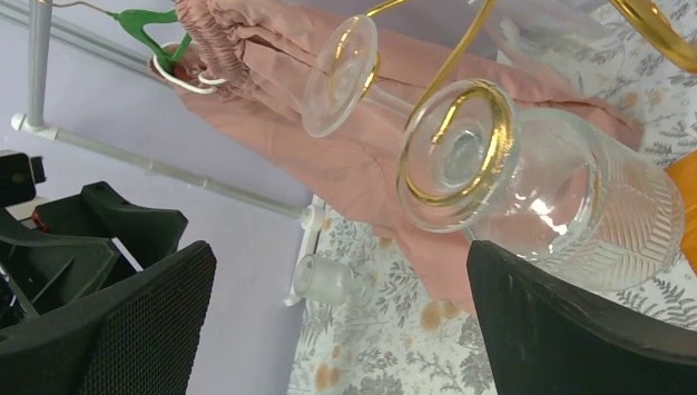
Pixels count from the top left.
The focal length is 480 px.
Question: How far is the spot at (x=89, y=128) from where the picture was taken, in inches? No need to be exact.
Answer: 33

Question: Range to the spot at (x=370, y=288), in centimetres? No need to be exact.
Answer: 78

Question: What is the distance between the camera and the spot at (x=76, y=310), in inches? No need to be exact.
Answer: 4

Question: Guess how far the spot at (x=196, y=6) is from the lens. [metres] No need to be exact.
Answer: 0.36

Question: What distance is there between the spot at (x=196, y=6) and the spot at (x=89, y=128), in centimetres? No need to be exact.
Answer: 59

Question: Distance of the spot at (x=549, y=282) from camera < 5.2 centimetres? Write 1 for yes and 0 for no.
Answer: 0

